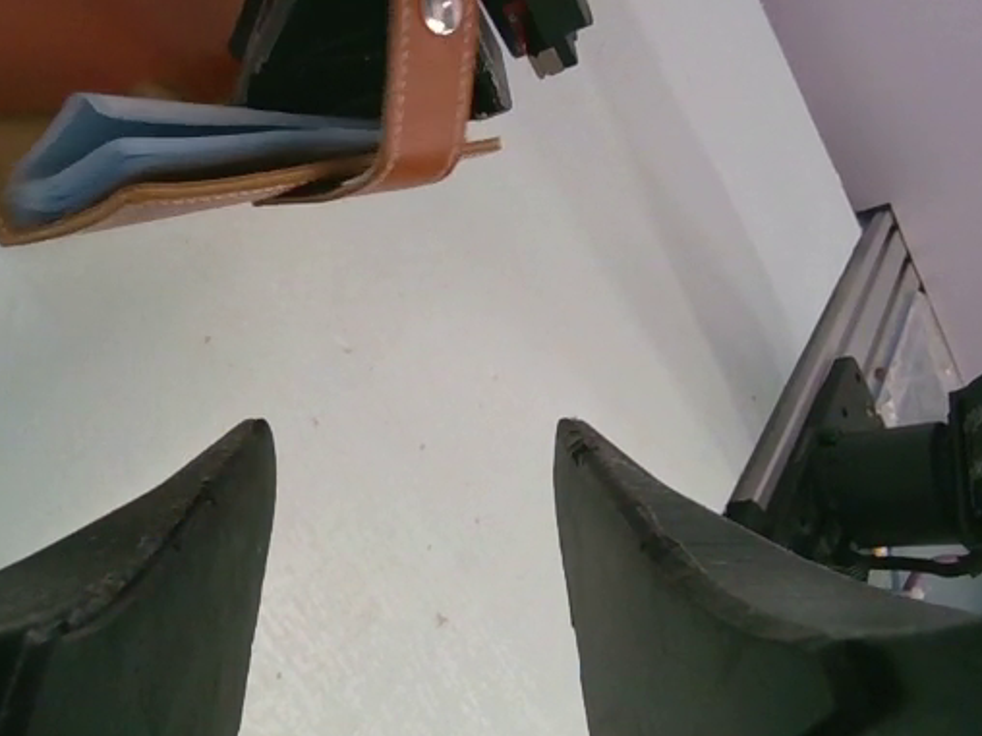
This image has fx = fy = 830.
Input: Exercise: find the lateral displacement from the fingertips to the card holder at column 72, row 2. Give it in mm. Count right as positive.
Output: -92
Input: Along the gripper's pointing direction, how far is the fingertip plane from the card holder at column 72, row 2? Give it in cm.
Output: 13.0
